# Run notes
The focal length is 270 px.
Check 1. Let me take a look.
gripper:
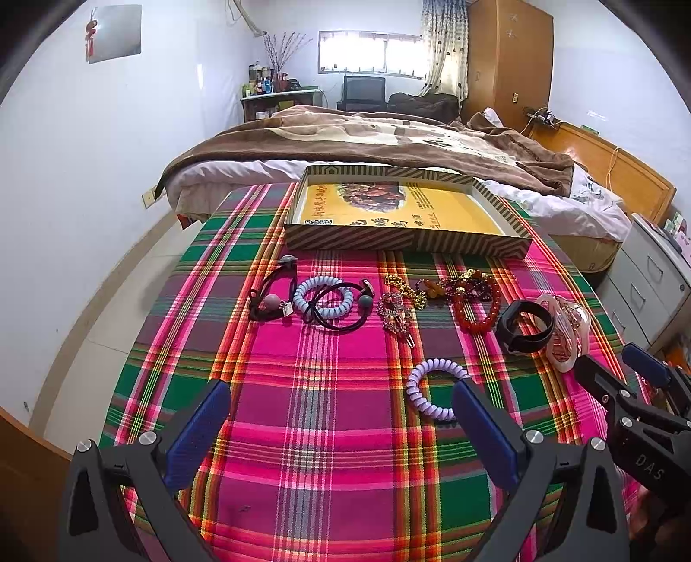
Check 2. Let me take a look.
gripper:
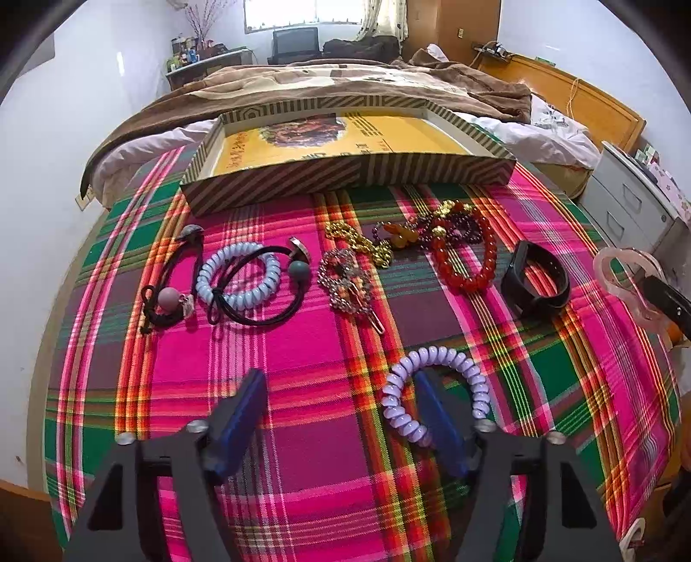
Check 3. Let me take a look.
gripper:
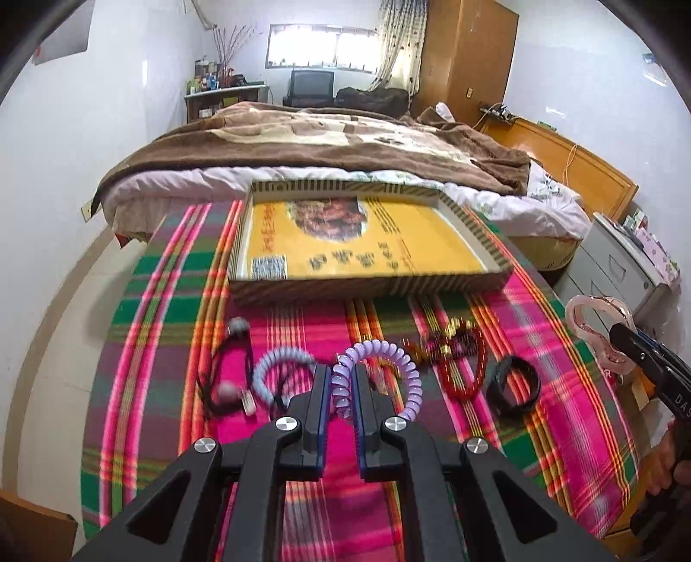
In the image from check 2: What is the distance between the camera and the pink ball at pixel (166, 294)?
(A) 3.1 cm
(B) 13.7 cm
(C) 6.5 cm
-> B
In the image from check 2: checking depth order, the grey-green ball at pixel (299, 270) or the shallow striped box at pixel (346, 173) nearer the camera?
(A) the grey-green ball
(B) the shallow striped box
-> A
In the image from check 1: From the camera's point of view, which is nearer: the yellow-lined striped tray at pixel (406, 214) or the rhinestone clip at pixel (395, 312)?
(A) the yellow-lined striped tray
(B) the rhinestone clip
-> B
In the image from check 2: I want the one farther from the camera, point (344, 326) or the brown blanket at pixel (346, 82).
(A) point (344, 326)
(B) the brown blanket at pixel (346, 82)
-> B
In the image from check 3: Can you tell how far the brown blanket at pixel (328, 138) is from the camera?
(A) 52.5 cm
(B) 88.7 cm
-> B
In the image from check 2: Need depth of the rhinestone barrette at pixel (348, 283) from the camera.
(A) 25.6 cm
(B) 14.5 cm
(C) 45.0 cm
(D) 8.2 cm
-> B
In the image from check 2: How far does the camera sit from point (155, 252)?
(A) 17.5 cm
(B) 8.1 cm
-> A
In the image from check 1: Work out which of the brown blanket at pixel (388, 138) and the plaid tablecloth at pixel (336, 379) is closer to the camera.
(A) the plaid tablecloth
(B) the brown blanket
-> A
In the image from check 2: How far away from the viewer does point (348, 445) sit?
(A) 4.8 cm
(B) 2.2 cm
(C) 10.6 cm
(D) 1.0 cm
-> C
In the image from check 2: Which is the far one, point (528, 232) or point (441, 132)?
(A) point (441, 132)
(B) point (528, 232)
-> A
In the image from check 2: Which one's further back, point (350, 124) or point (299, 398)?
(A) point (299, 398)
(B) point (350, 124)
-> B
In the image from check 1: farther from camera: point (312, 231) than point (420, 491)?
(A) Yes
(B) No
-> A
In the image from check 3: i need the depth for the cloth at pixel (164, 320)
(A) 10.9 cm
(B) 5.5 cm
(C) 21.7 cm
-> C
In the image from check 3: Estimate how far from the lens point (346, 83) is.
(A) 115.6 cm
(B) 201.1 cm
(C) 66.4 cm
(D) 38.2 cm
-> B
